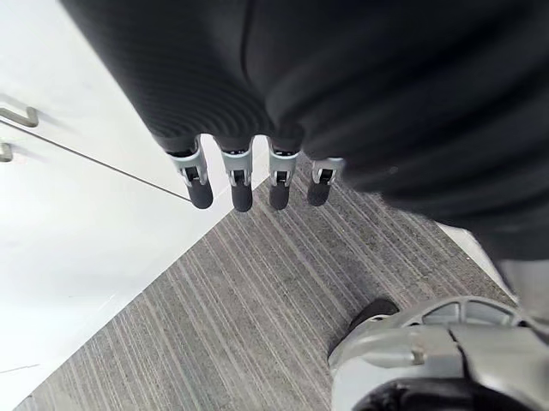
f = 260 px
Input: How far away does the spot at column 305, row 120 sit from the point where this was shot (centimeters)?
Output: 7.4cm
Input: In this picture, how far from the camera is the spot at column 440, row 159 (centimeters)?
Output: 7.0cm
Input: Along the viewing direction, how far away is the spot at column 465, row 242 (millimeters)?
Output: 502mm
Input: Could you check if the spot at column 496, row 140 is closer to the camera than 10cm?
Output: Yes
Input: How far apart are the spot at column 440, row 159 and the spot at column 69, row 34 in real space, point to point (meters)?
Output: 0.391m
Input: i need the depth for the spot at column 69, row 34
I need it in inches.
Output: 11.1in
